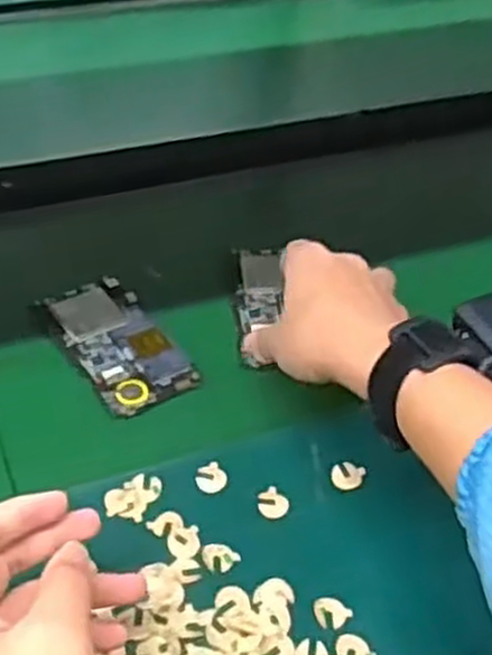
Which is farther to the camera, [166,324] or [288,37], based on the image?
[288,37]

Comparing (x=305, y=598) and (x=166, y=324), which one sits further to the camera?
(x=166, y=324)

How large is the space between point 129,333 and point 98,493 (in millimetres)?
141

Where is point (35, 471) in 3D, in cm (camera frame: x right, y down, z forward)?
(-12.4, 8.6, 51.8)

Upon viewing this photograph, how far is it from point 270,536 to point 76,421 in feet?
0.49

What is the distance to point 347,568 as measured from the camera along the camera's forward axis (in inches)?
18.63

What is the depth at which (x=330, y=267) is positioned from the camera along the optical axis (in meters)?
0.52

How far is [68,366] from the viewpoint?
0.58 m

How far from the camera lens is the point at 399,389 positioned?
1.411 ft

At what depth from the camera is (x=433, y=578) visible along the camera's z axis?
0.47 meters

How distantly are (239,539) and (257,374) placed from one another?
138mm

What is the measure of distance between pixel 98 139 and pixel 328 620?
0.87 metres

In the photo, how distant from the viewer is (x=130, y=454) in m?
0.53

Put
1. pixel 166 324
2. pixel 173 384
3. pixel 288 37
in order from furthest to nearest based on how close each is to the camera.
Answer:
pixel 288 37 > pixel 166 324 > pixel 173 384

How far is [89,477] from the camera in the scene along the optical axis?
1.676 feet

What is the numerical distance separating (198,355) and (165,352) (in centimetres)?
2.9

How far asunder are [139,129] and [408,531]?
82.9 centimetres

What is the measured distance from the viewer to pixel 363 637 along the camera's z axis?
44.2 centimetres

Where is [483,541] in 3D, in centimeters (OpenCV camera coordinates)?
(9.9, 9.0, 36.0)

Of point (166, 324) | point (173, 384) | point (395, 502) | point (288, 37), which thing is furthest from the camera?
point (288, 37)

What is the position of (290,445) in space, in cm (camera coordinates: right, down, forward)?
(2.7, 7.2, 53.3)

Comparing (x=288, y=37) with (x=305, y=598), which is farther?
(x=288, y=37)

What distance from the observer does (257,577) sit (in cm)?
46.5
